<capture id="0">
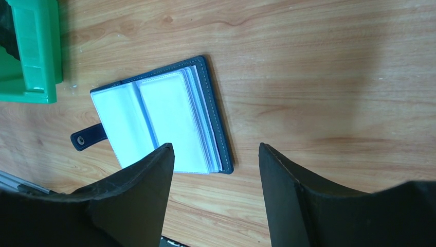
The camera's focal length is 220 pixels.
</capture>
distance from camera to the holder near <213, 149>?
Around 19.1 cm
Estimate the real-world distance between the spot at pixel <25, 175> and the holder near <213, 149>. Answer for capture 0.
Around 54.9 cm
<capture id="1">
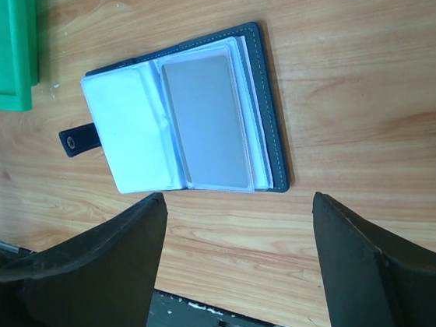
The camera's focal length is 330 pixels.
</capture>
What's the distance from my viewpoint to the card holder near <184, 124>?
Around 23.0 cm
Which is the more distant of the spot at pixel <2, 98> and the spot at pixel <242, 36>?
The spot at pixel <2, 98>
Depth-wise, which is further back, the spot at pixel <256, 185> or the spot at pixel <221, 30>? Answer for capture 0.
The spot at pixel <256, 185>
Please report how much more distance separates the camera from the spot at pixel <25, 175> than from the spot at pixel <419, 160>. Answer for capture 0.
Around 37.5 cm
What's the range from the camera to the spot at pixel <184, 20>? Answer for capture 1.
Around 21.4 cm
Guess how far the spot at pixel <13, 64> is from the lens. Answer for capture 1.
Around 27.8 cm
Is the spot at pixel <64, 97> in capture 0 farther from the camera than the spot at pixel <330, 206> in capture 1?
Yep
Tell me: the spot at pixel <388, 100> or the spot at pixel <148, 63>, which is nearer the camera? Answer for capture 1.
The spot at pixel <388, 100>
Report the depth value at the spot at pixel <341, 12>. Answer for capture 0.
Around 12.4 cm
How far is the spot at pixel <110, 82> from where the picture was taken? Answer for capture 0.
Around 24.3 cm
